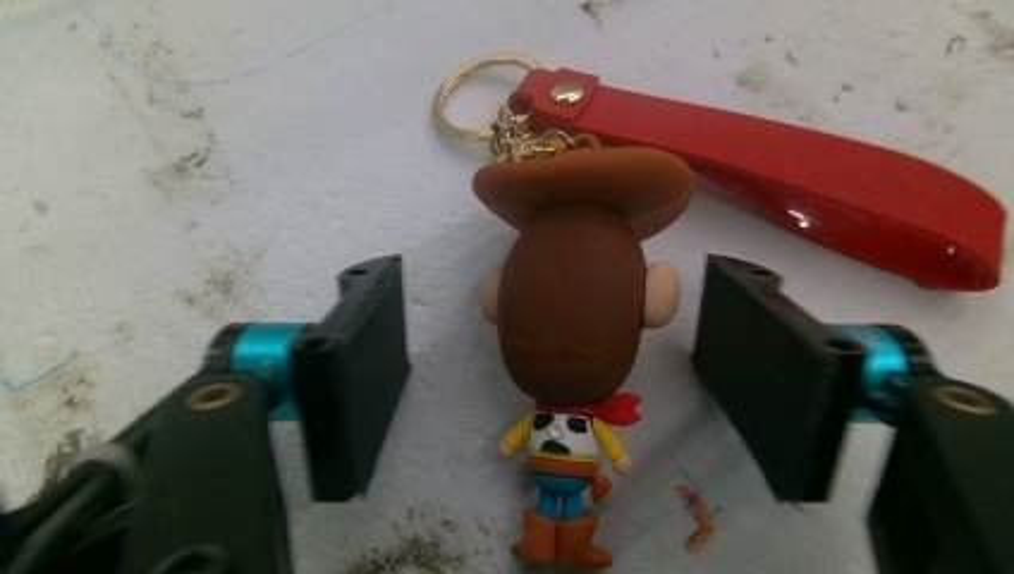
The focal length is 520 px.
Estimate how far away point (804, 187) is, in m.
0.106
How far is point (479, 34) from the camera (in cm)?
14.9
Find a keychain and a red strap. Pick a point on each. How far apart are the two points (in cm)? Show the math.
Keychain: pixel (587, 197), depth ≈ 9.0 cm
Red strap: pixel (871, 202), depth ≈ 10.4 cm
Difference across the image ≈ 5.9 cm
Depth difference = 10.4 - 9.0 = 1.4 cm
Total distance = √(difference across the image² + depth difference²) = √(5.9² + 1.4²) = 6.1 cm
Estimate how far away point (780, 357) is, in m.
0.071
